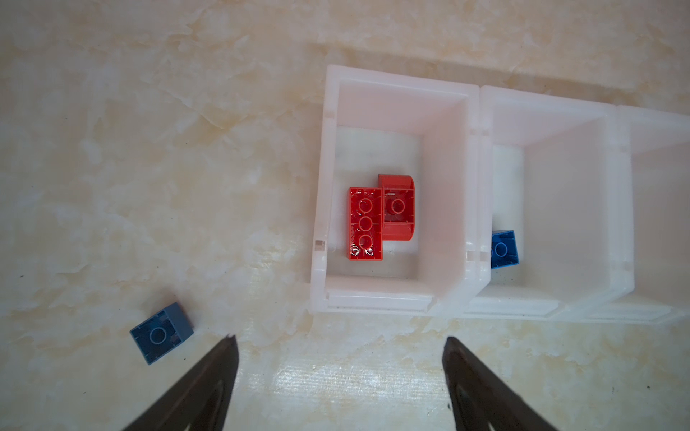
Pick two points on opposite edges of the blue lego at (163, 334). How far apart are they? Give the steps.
Physical size ≈ 3.1 cm
Edges: (152, 317), (172, 348)
Apparent size = √((172 − 152)² + (348 − 317)²) = 37 px
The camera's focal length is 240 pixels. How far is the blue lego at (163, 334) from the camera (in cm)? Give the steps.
Distance = focal length × physical size / apparent size = 240 × 3.1 / 37 = 20.1 cm
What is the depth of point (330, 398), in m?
0.24
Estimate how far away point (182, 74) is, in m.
0.24
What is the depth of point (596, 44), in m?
0.30
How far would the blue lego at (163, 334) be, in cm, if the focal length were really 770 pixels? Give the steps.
Distance = focal length × physical size / apparent size = 770 × 3.1 / 37 = 64.5 cm
